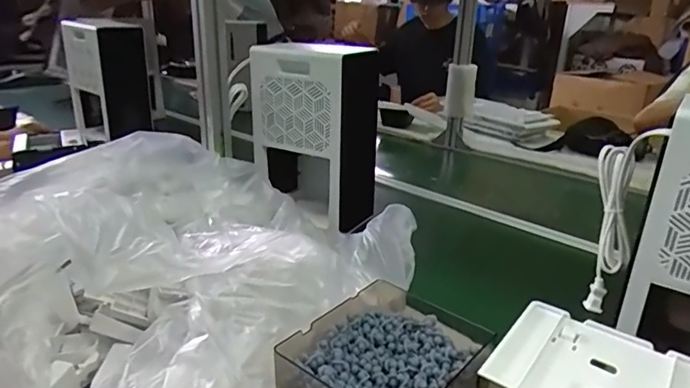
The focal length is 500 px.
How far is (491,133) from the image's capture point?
1.72 m

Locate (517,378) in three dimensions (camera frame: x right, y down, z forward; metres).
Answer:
(0.142, 0.152, 0.415)

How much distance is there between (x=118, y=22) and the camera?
1.53 meters

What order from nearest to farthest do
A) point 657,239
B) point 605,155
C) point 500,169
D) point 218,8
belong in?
point 657,239, point 605,155, point 218,8, point 500,169

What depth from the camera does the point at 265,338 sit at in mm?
468

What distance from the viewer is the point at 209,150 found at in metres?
0.90

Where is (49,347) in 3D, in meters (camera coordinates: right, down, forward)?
(-0.298, 0.155, 0.508)

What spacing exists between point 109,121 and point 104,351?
49.82 inches

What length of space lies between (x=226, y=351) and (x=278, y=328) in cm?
5.2

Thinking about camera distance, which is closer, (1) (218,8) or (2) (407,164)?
(1) (218,8)

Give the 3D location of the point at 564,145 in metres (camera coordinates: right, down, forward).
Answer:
(0.718, -0.160, 1.647)

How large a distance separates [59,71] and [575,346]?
2.40m

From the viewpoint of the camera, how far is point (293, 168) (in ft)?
3.71

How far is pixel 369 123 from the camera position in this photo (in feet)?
3.27

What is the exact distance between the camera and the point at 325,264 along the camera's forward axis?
20.38 inches

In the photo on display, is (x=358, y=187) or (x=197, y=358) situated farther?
(x=358, y=187)

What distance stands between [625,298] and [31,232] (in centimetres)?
67.9

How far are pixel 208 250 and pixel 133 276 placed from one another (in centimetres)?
8.3

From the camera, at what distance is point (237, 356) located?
455mm

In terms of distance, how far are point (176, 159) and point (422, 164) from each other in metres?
1.05

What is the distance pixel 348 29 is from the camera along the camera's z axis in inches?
100.11

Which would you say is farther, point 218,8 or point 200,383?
point 218,8

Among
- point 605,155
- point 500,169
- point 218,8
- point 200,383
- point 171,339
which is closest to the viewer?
point 200,383
